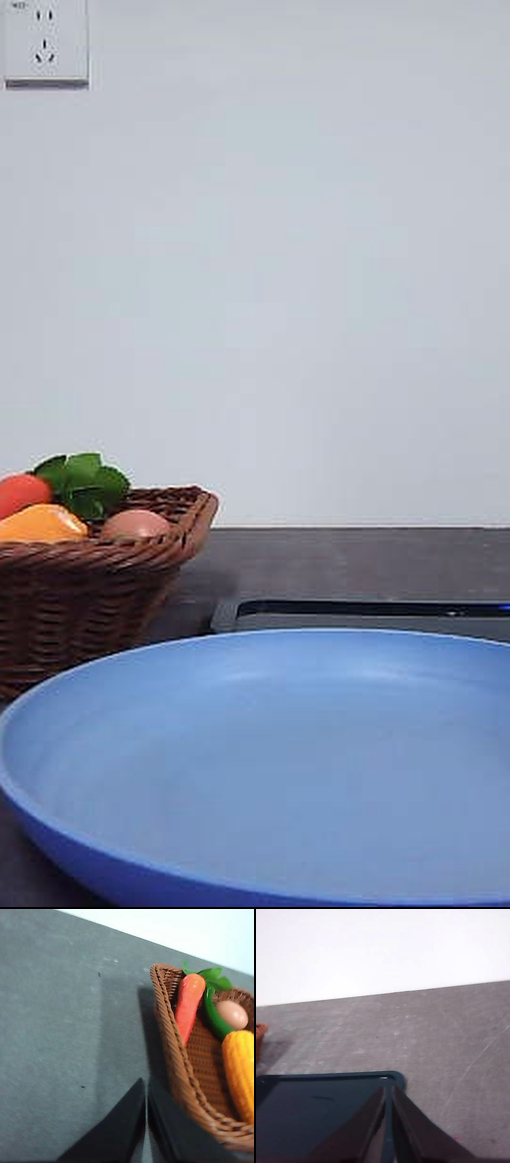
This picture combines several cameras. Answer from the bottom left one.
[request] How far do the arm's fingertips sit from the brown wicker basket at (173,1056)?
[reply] 0.133 m
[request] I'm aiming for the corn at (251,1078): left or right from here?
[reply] Right
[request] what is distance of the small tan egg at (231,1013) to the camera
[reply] 0.428 m
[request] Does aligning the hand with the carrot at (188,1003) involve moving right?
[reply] Yes
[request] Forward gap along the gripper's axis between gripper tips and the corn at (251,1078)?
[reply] 0.140 m
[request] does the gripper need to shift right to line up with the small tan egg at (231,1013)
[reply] Yes
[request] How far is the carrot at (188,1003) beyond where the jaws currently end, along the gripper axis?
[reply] 0.263 m
